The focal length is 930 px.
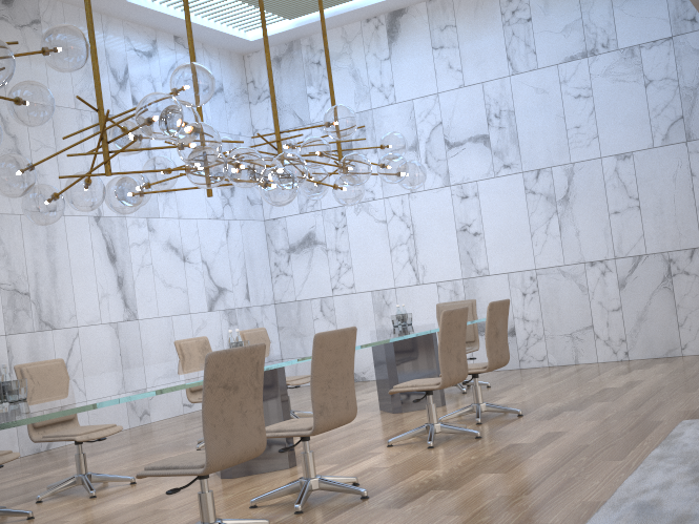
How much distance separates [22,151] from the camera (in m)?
9.95

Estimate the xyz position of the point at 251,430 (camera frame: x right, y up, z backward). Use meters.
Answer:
(-0.49, -0.85, -4.67)

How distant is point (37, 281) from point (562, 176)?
6392mm

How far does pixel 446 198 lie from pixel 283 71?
319 cm

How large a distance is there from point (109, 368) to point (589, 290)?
5.86 metres

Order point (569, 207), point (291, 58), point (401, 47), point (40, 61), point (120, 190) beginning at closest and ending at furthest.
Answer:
point (120, 190), point (40, 61), point (569, 207), point (401, 47), point (291, 58)

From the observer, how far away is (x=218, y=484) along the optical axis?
6438 mm

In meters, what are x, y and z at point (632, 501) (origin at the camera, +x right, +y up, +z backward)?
(1.35, -1.15, -4.46)

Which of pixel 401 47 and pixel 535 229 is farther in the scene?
pixel 401 47

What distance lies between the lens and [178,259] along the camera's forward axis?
39.3 feet

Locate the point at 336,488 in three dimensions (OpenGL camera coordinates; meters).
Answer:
(-0.07, -1.34, -5.46)

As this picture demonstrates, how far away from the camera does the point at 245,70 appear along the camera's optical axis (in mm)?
13970

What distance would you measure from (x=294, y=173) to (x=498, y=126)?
585 cm

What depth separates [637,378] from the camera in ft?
31.1

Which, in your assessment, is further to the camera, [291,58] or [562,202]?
[291,58]

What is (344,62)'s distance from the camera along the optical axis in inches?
518

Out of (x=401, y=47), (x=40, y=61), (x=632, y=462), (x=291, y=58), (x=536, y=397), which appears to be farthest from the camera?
(x=291, y=58)

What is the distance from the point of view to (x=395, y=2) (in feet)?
40.8

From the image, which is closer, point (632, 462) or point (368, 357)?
point (632, 462)

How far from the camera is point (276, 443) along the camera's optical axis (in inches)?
264

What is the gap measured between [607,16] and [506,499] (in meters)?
8.07

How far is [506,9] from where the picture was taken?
1201 centimetres

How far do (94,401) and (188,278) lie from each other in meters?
7.86
